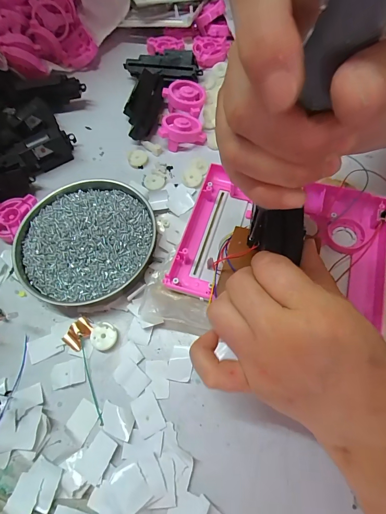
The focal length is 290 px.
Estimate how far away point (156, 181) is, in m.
0.332
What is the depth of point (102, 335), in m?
0.257
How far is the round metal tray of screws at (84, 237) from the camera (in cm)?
29.5
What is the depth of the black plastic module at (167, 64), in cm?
39.1
